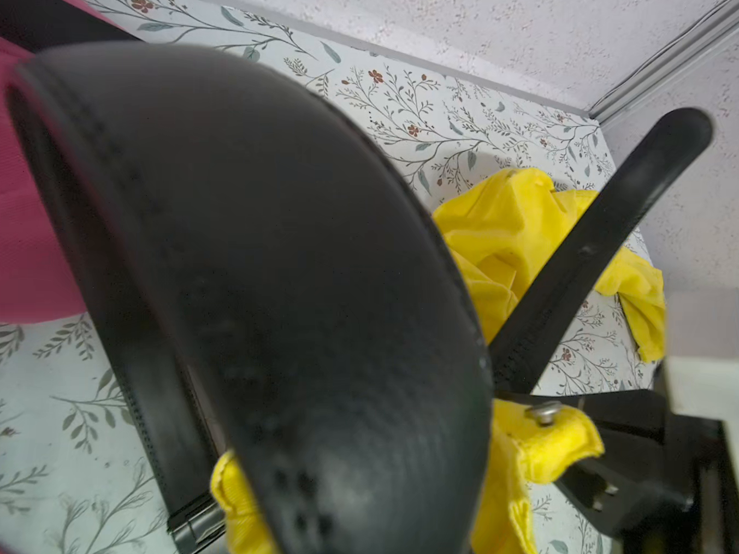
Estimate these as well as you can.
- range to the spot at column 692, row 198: 60.6 centimetres.
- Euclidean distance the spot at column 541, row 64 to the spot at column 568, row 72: 6.5 centimetres.
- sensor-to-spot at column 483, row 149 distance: 46.8 centimetres.
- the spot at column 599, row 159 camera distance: 58.9 centimetres.
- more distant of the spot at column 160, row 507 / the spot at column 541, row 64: The spot at column 541, row 64.
